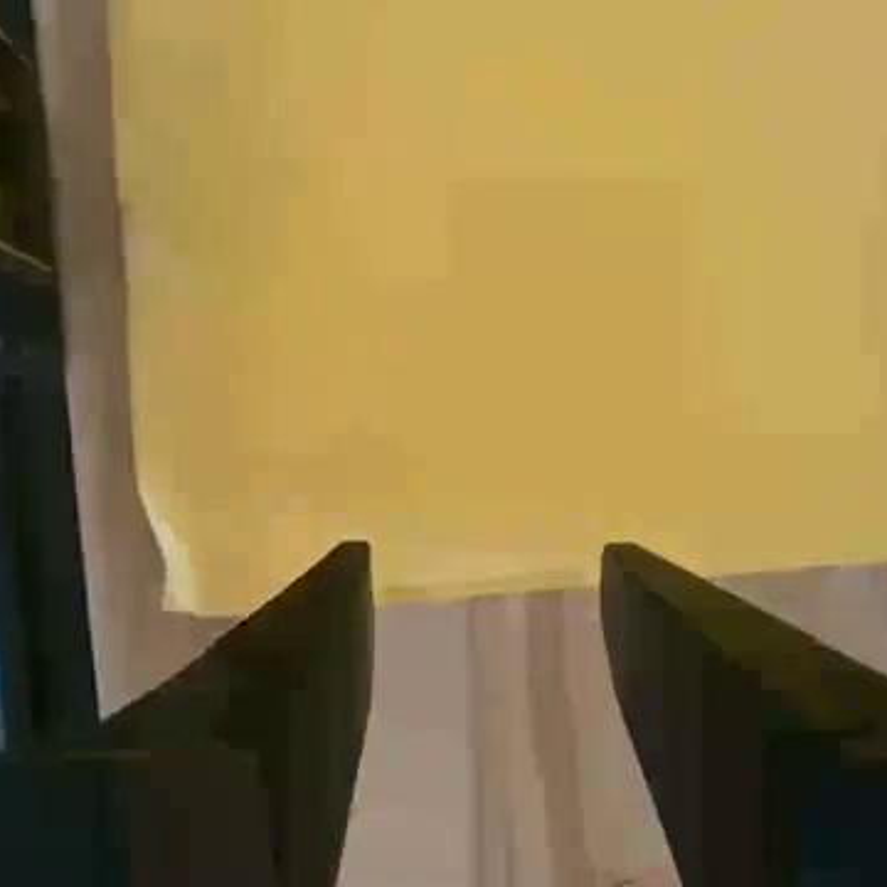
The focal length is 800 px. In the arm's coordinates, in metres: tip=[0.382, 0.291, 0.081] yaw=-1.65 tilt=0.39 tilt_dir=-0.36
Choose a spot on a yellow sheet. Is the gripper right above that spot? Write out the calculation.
Yellow sheet: pixel (708, 279)
Spot straight below the gripper: (432, 526)
Gap right in the image ≈ 0.071 m
Gap up in the image ≈ 0.063 m
Image right, in the arm's axes = (cos(yaw), sin(yaw)) = (cos(-1.65), sin(-1.65)) = (-0.079, -0.997)
Image up, in the arm's axes = (-sin(yaw), cos(yaw)) = (0.997, -0.079)
Move = gap right · image right + gap up · image up = 0.071 · (-0.079, -0.997) + 0.063 · (0.997, -0.079) = (0.057, -0.076) m
Target = tip + move = (0.382, 0.291) + (0.057, -0.076) = (0.439, 0.215) m
Distance to move = √(0.057² + (-0.076)²) = 0.095 m
Lined up (within 0.02 m)? 0.095 ≥ 0.02, so no
